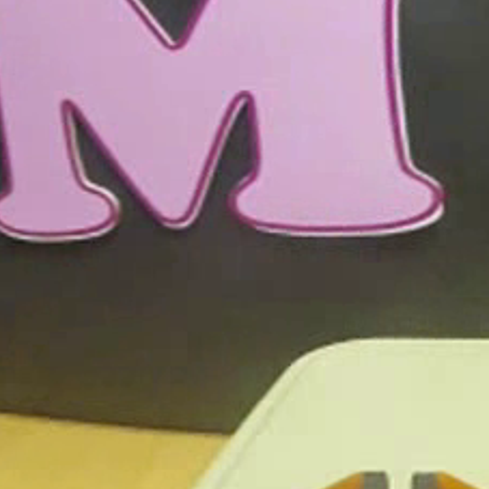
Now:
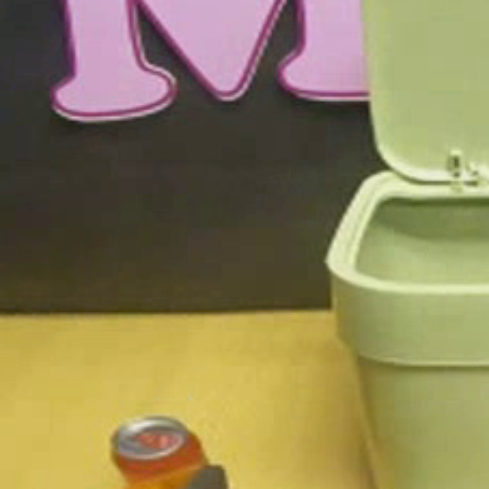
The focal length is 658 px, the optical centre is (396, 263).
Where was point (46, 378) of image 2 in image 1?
out of view
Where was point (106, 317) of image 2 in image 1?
[70, 432]
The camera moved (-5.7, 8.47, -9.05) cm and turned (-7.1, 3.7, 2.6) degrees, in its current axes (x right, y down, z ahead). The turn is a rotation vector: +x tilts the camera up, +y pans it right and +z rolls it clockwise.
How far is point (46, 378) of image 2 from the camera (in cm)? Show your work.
In image 1: out of view, so can't triangulate
Estimated depth: about 65.0 cm
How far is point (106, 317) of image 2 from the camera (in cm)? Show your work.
In image 1: (70, 432)
Lens distortion: too large to triangulate
Estimated depth: about 77.5 cm
